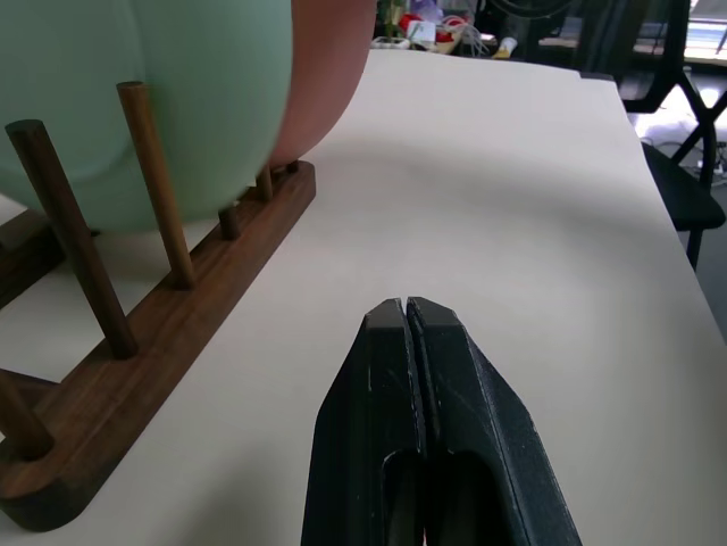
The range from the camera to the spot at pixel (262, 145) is 16.2 centimetres.
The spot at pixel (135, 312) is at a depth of 16.7 centimetres.
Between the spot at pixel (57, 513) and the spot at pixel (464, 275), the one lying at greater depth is the spot at pixel (464, 275).
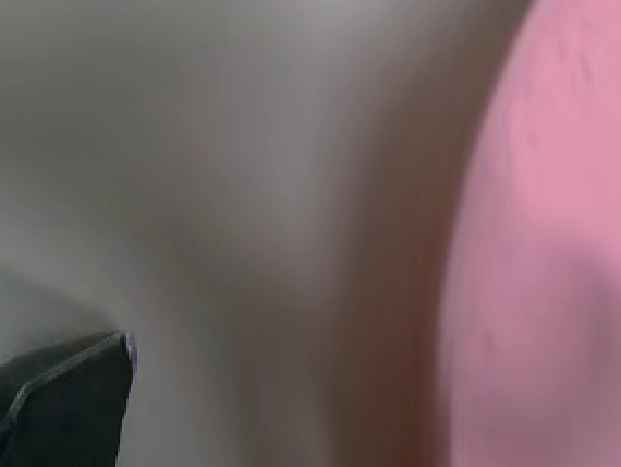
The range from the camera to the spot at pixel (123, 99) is 11.3 centimetres.
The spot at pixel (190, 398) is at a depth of 10.6 centimetres.
